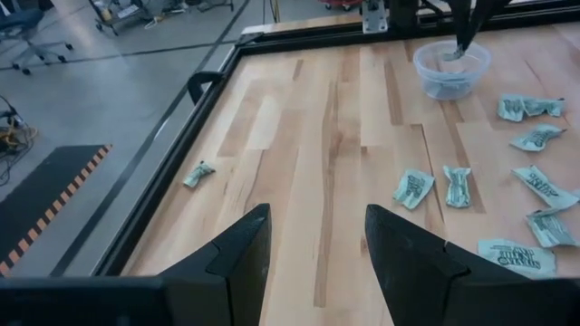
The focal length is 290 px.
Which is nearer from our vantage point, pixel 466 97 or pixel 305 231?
pixel 305 231

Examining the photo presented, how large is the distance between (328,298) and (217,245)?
0.781 ft

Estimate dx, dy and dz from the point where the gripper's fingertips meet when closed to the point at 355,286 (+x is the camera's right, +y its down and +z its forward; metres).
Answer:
(0.051, 0.097, 0.172)

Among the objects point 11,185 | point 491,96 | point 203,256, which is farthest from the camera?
point 11,185

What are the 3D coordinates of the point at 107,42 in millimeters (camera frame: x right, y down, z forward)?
(-2414, -1616, 3784)

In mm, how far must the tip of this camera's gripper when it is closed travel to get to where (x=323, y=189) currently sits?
264

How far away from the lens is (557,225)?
0.28 m

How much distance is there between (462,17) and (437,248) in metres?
0.44

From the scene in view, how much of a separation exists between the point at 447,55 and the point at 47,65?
4.58m

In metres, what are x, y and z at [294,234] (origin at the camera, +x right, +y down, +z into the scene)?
(0.002, 0.078, 0.334)

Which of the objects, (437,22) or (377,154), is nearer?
(377,154)

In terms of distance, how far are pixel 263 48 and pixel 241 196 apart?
41.6 centimetres

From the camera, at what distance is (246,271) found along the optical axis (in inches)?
2.79

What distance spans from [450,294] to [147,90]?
3.06 meters

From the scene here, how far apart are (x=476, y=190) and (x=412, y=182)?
0.07m

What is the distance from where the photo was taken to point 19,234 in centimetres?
166.5

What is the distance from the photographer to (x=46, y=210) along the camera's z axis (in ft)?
5.80

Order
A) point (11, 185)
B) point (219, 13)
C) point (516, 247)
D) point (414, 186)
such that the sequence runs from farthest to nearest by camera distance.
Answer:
point (219, 13)
point (11, 185)
point (414, 186)
point (516, 247)

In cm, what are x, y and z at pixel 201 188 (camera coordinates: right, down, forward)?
(-12.8, 3.2, 41.2)

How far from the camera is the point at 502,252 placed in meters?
0.27

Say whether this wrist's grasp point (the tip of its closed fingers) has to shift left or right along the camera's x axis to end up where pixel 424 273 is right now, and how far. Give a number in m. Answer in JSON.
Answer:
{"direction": "right", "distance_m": 0.020}

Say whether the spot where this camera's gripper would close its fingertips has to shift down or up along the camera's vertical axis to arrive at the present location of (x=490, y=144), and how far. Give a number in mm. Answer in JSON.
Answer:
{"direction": "up", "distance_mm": 47}

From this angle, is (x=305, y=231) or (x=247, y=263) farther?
(x=305, y=231)

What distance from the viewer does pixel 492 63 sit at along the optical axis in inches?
19.45

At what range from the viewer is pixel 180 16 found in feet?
13.15

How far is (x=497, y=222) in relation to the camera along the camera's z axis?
0.30 metres

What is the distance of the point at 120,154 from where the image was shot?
2091mm
